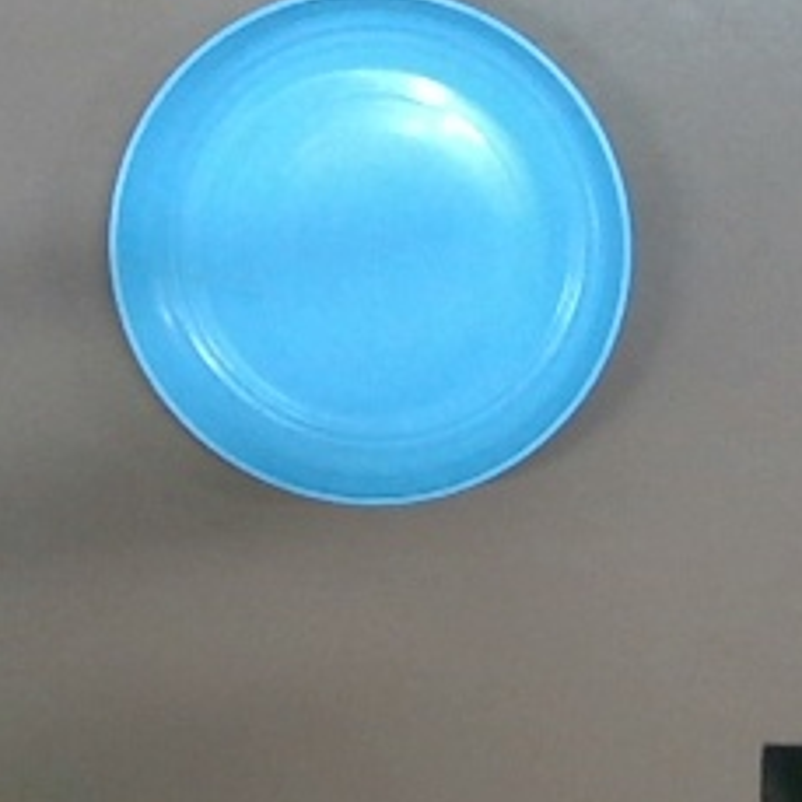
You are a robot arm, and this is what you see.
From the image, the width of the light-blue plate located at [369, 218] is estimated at 20 centimetres.
